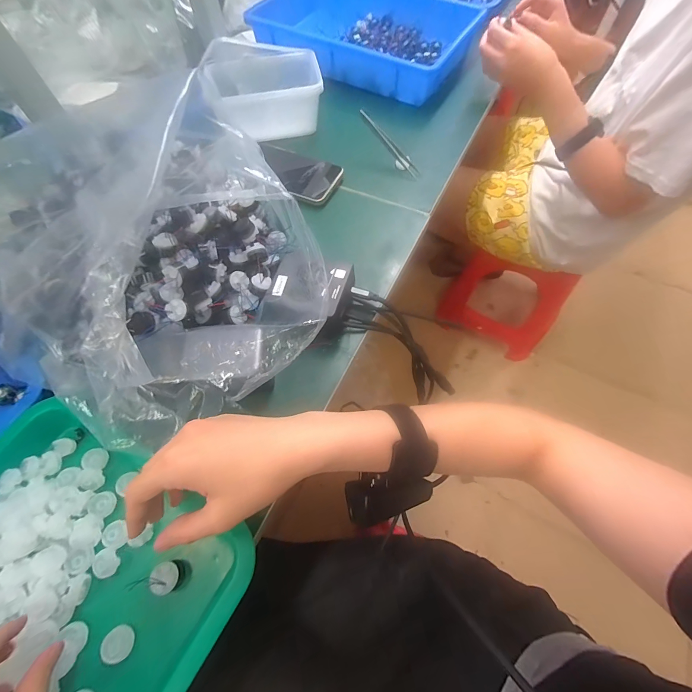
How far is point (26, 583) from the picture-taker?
0.837 ft

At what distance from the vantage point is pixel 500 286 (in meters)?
1.29

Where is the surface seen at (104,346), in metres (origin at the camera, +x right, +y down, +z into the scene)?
(-0.171, 0.000, 0.237)

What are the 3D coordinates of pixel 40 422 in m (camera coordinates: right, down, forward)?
(-0.281, 0.071, 0.308)

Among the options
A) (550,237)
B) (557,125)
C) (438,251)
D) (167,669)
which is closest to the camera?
(167,669)

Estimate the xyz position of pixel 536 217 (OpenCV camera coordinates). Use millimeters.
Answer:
(418, -282, 735)

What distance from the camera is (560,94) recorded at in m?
0.52

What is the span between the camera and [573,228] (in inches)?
27.00

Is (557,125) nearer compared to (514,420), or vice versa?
(514,420)

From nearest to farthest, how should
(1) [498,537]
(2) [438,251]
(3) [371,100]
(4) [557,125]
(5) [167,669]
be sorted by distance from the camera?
(5) [167,669] < (4) [557,125] < (3) [371,100] < (1) [498,537] < (2) [438,251]

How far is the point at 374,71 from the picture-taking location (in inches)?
21.57

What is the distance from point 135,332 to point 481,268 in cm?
96.1

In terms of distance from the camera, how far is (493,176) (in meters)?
0.78

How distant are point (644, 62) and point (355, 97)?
1.501 feet

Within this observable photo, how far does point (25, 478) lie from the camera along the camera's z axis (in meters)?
0.30

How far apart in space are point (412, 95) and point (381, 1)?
0.918 ft

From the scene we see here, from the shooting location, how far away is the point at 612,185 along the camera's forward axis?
21.10 inches

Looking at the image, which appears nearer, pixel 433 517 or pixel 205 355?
pixel 205 355

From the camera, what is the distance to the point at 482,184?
769 millimetres

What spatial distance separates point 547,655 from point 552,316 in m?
0.94

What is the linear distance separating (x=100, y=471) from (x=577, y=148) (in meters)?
0.79

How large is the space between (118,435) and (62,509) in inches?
3.28

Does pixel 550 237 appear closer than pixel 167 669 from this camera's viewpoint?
No
